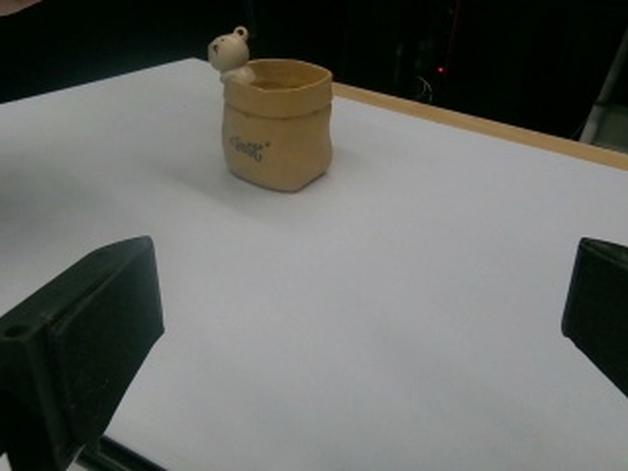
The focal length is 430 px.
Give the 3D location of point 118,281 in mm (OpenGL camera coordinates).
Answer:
(-33, -8, -74)

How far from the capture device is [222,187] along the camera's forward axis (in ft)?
1.065

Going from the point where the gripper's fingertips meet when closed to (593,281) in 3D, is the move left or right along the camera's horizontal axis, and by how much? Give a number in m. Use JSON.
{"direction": "right", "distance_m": 0.043}

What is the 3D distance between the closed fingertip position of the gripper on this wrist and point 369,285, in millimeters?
128

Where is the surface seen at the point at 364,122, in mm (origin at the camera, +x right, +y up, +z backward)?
(51, 114, -431)

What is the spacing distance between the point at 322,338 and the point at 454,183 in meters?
0.185

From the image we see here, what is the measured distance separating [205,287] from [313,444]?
4.20 inches

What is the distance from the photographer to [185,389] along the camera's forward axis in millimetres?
185

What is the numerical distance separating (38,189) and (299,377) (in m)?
0.261

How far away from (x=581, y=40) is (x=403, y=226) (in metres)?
1.625

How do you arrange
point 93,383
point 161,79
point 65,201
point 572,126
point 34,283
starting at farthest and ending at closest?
point 572,126 > point 161,79 > point 65,201 > point 34,283 > point 93,383

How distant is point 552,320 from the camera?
215 mm

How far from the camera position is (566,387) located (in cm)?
18.3

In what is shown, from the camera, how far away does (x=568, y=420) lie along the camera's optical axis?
0.559ft

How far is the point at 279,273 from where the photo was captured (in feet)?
0.806

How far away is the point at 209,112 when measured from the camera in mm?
456

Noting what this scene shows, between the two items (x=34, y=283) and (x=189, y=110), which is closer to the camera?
(x=34, y=283)

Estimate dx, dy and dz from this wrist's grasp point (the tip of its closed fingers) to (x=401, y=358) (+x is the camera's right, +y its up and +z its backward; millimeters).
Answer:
(29, -50, -85)

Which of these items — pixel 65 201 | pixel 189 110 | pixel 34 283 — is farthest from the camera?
pixel 189 110

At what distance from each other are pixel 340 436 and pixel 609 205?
26.6 centimetres

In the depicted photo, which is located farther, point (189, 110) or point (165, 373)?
point (189, 110)

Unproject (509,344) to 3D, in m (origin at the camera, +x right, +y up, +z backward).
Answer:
(0.094, -0.052, -0.202)

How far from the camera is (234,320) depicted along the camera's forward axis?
0.710 feet

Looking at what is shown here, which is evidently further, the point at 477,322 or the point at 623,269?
the point at 477,322

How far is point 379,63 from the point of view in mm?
1534

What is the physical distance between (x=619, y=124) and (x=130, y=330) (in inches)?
68.68

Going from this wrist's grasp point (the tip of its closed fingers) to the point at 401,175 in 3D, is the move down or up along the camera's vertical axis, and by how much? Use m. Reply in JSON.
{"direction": "up", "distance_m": 0.054}
